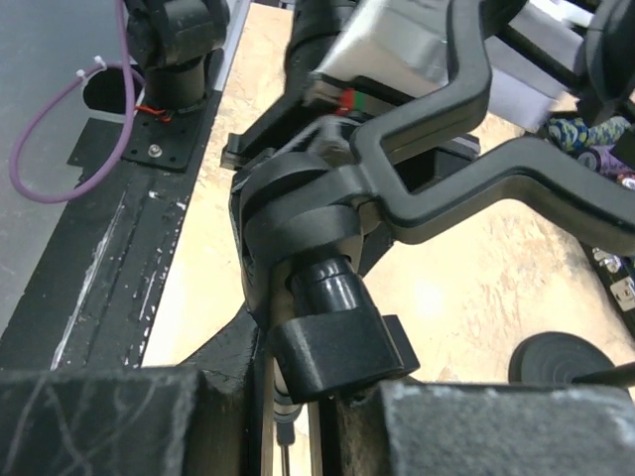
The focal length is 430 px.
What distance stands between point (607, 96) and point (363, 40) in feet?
0.22

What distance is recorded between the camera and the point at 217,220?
43.0 cm

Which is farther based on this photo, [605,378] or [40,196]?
[40,196]

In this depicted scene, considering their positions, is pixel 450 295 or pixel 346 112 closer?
pixel 346 112

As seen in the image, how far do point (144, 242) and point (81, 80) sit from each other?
22.4 cm

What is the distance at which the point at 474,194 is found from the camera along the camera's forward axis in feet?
0.30

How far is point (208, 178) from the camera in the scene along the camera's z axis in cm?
45.2

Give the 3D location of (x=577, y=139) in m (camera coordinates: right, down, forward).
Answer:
(0.313, -0.119, 0.533)

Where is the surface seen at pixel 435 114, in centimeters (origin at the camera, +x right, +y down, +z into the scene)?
(2.7, -2.8, 10.0)

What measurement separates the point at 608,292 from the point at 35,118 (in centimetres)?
63.6

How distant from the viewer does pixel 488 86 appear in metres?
0.10

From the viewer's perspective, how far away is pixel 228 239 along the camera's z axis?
421 mm

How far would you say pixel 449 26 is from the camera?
0.11 meters

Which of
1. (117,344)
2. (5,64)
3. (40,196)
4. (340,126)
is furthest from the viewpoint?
(5,64)

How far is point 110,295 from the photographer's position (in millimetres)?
368

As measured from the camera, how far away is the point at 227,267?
40.7 centimetres

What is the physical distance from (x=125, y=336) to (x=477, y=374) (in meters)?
0.32

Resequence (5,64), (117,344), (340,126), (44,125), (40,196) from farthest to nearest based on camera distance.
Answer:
(5,64)
(44,125)
(40,196)
(117,344)
(340,126)

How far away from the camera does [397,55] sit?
5.13 inches

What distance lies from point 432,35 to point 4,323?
380 mm

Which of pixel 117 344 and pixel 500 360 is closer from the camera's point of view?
pixel 117 344

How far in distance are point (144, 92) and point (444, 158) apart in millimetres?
419

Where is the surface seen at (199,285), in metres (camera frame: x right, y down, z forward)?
(-0.109, 0.044, 0.392)
